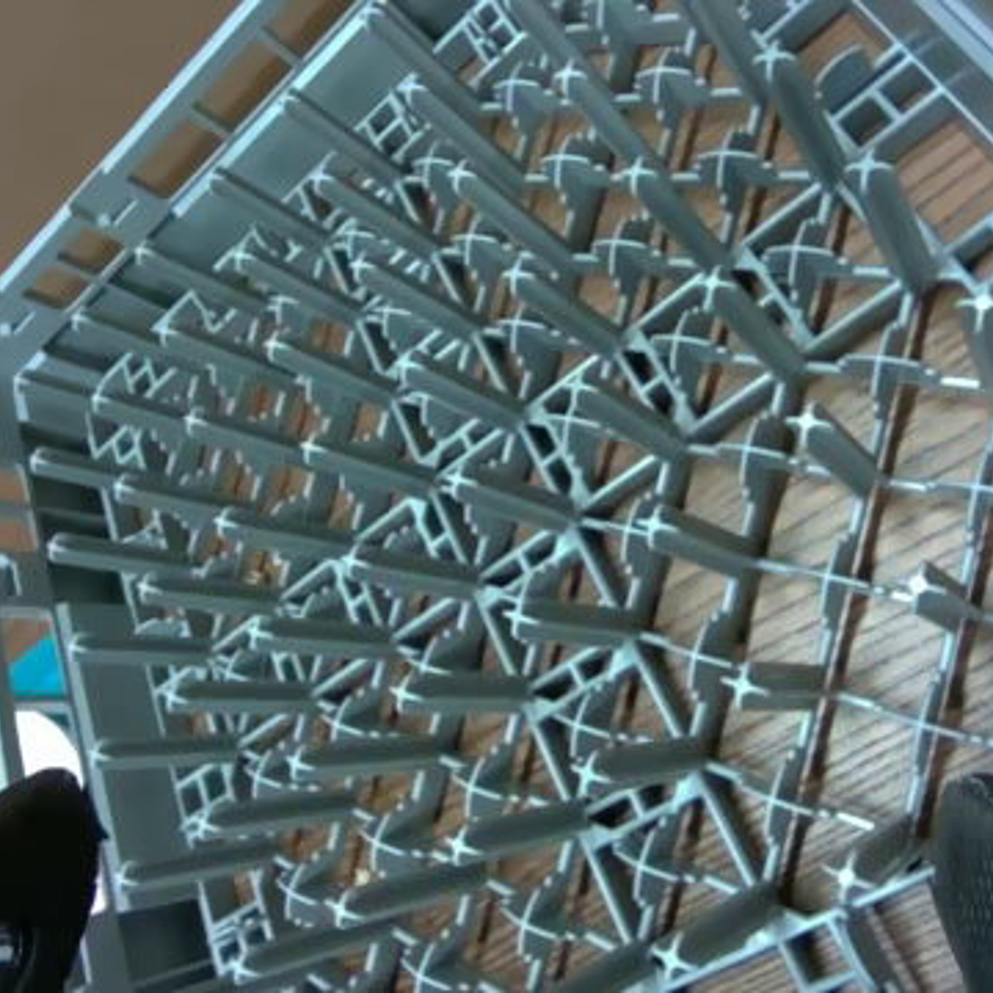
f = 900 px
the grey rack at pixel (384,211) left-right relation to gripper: left
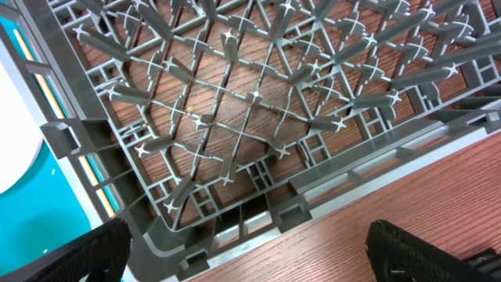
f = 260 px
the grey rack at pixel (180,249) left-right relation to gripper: left
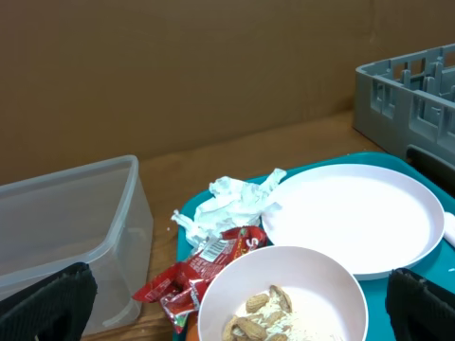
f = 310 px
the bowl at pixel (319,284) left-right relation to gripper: right
